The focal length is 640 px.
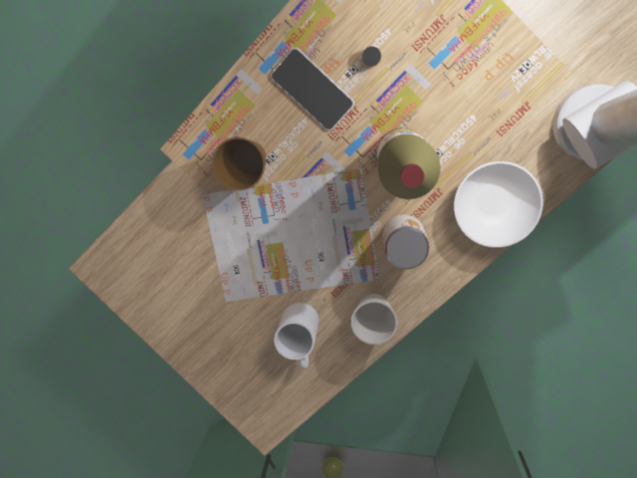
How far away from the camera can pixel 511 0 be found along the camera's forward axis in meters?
1.056

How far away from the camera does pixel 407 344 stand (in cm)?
200.0

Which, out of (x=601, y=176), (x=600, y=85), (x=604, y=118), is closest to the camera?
(x=604, y=118)

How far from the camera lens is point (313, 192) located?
3.794 feet

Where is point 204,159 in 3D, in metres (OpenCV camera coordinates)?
(-0.208, -0.144, 1.159)

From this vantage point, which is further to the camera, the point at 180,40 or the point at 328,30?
the point at 180,40

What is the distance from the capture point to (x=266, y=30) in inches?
43.22

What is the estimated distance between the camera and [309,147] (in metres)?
1.138

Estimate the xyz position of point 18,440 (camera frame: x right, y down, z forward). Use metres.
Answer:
(-1.036, 0.696, 2.196)

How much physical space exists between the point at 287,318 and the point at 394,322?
192 millimetres

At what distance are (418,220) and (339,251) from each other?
15.5 cm

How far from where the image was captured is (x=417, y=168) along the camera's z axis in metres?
0.823

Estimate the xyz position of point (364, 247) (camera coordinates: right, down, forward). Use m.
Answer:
(0.085, 0.016, 1.172)

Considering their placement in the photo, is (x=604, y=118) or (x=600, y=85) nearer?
(x=604, y=118)

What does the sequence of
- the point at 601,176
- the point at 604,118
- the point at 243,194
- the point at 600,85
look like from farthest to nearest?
the point at 601,176 > the point at 243,194 > the point at 600,85 > the point at 604,118

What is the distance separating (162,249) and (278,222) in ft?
0.749

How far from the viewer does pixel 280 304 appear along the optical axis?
121.2 cm

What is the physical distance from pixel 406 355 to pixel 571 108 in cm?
112.8

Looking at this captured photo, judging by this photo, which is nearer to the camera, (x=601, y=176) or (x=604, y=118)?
(x=604, y=118)

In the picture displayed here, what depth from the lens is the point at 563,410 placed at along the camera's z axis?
2.009 m

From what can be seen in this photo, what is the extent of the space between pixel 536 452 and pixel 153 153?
153.5 cm

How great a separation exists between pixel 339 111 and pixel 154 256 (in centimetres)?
44.4

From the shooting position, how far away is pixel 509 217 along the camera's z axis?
113.0 centimetres
